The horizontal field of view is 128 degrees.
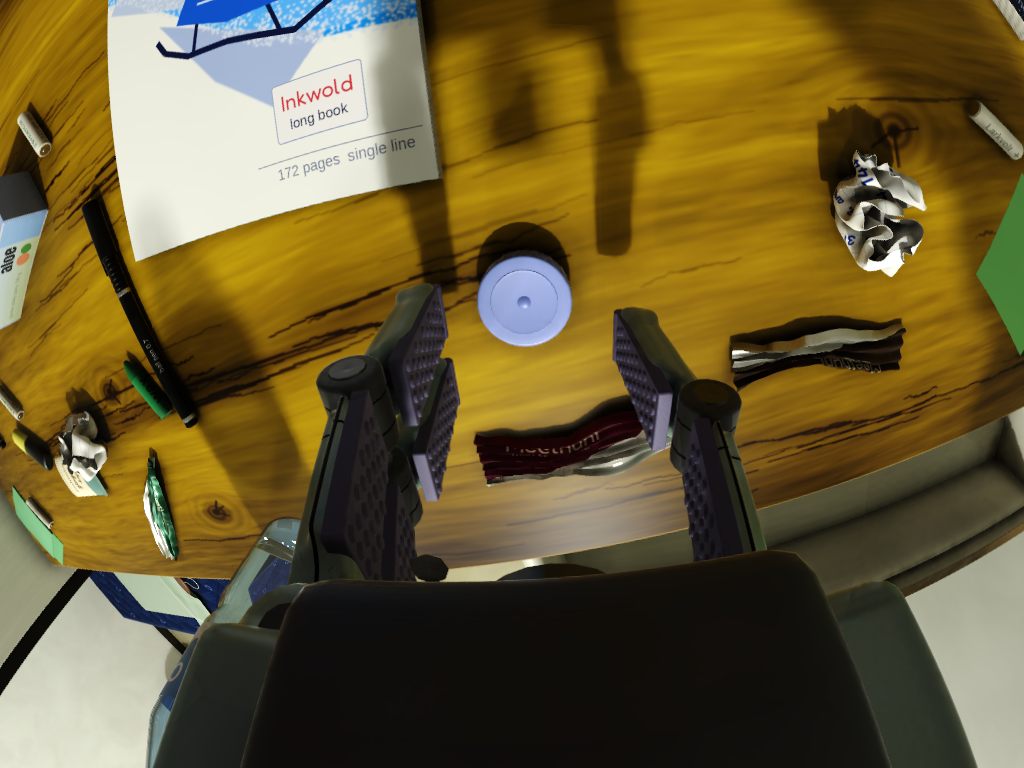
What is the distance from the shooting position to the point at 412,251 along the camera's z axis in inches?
6.69

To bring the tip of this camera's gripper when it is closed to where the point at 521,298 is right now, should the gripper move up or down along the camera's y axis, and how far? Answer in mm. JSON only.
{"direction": "up", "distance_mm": 26}

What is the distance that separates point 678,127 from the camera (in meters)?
0.14

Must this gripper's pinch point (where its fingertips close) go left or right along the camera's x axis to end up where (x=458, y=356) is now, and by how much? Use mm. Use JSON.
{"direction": "left", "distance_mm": 28}

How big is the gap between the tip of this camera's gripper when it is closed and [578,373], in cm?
5.8

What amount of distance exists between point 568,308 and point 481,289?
0.03 m

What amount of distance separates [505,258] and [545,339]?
3.3 centimetres

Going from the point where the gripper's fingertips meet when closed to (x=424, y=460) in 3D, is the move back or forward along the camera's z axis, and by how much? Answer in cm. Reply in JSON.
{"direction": "back", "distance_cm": 2.1}

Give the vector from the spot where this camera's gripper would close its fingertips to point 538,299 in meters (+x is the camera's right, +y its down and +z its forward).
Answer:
(0.003, -0.025, 0.030)

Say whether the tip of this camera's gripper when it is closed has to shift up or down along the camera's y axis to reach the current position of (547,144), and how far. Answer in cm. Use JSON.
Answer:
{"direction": "up", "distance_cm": 8.1}

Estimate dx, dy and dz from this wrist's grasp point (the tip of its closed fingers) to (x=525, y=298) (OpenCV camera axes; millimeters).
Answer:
(-2, -26, 30)

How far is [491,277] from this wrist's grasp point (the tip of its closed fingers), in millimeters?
45

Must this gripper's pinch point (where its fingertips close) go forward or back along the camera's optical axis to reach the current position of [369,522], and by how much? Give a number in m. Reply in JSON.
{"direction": "back", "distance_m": 0.061}

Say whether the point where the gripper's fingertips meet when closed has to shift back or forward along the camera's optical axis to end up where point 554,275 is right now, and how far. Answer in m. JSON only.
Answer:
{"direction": "forward", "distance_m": 0.026}

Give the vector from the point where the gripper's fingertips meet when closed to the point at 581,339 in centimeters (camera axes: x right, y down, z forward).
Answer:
(2.1, -1.3, 4.8)

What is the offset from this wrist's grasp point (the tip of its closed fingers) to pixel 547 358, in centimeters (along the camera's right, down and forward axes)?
(0.8, -0.5, 5.3)

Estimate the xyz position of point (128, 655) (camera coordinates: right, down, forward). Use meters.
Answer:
(-2.120, 1.501, 1.590)

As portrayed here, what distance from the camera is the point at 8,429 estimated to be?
0.842ft

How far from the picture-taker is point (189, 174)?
0.15 metres

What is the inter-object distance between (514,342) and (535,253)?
34 millimetres
